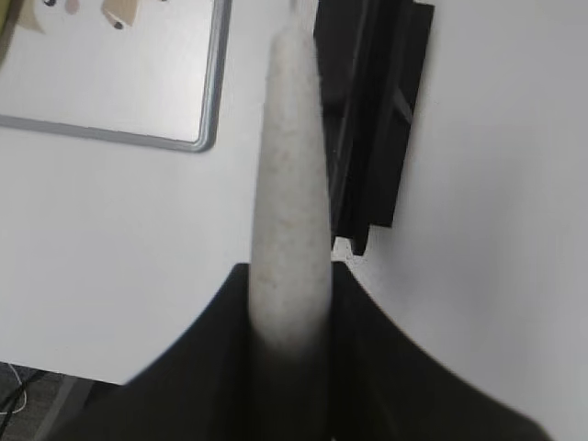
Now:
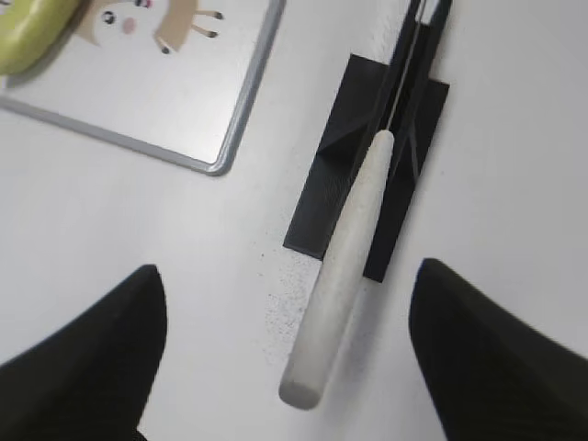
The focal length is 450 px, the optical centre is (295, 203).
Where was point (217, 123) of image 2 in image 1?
[190, 97]
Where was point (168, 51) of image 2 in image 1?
[122, 26]
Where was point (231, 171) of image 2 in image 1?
[216, 144]
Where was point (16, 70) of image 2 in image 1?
out of view
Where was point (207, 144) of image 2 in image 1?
[185, 123]
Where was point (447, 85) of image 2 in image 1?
[432, 7]
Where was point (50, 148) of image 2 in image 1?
[28, 153]
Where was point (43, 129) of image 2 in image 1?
[16, 135]
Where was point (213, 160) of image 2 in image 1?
[195, 137]
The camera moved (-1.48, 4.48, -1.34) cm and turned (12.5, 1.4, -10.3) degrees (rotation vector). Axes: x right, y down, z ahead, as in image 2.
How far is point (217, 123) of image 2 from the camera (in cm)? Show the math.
Same point in image 1: (190, 97)
Lens distortion: small
Corrected for the turn = (190, 97) rotated by (-12.5, -1.4, 10.3) degrees = (193, 179)
Shift in y = 179 - 123 = 56 px
Pixels from centre = 179 - 203 = -24 px
Depth = (focal length × move down - pixels from centre × move ahead) / shift = (450 × 4.48 - (-24) × (-1.34)) / 56 = (2016 - 32.16) / 56 = 1983.84 / 56 = 35.4 cm
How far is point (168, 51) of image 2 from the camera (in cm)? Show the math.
Same point in image 1: (122, 26)
Lens distortion: small
Corrected for the turn = (122, 26) rotated by (-12.5, -1.4, 10.3) degrees = (145, 104)
Shift in y = 104 - 51 = 53 px
Pixels from centre = 104 - 203 = -99 px
Depth = (focal length × move down - pixels from centre × move ahead) / shift = (450 × 4.48 - (-99) × (-1.34)) / 53 = (2016 - 132.66) / 53 = 1883.34 / 53 = 35.5 cm
